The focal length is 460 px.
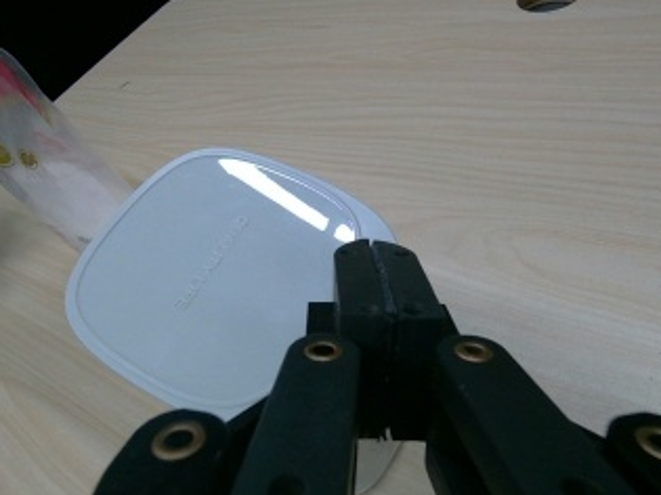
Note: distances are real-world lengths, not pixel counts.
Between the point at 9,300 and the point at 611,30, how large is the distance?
49.9 centimetres

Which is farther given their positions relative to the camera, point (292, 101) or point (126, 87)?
point (126, 87)

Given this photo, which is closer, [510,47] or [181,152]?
[510,47]

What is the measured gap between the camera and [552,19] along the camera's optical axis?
359 millimetres

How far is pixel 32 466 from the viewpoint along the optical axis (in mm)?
255

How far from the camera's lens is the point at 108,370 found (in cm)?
28.1

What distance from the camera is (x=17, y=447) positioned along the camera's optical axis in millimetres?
266

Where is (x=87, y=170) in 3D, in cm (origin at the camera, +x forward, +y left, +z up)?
(22.8, 12.2, 3.9)

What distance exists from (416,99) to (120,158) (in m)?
0.283

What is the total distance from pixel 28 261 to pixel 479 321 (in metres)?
0.361

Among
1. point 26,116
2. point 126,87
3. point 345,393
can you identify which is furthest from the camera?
point 126,87

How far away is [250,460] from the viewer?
5.1 centimetres

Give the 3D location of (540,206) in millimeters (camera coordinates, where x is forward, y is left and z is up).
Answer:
(256, -118, 23)

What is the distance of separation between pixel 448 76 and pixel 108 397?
0.327 m

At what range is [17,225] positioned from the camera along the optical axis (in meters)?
0.419

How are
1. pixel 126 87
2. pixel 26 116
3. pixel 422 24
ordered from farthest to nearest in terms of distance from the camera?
pixel 126 87
pixel 422 24
pixel 26 116

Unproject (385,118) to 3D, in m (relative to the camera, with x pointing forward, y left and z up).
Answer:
(0.348, -0.042, 0.098)

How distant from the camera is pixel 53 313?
1.079 ft

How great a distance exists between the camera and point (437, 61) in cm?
37.2

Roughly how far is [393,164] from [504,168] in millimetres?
72

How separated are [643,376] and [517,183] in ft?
0.411

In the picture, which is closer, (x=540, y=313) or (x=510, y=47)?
(x=540, y=313)

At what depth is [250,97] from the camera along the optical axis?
43.0 cm
